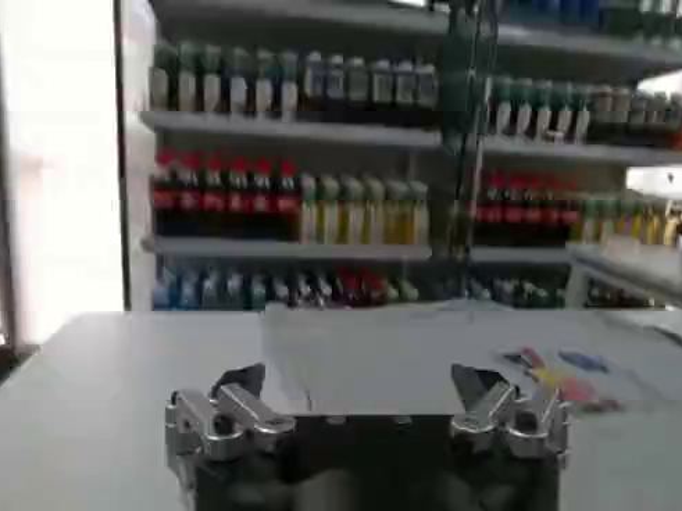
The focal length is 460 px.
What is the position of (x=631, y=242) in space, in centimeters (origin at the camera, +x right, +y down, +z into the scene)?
(83.3, -3.8, 132.2)

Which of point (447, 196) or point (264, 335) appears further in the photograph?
point (447, 196)

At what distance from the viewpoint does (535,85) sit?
1497 millimetres

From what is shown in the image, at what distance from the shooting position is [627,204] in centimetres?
162.6

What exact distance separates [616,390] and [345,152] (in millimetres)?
1356

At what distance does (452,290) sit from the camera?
1.431m

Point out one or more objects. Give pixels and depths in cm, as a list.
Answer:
- shirt [388, 361]: 52.9 cm

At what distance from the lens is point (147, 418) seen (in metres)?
0.387

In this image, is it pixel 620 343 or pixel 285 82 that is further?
pixel 285 82

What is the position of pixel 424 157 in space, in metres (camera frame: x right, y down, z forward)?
(0.320, -0.377, 1.777)

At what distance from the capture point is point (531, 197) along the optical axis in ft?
5.067

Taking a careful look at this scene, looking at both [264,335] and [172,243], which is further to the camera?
[172,243]

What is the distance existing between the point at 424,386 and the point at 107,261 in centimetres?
178.5

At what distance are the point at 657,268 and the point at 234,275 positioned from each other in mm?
1188

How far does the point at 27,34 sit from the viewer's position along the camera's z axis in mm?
1681

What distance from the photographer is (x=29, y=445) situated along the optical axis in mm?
342

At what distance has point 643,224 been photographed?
1.631 metres

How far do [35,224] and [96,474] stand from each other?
73.24 inches
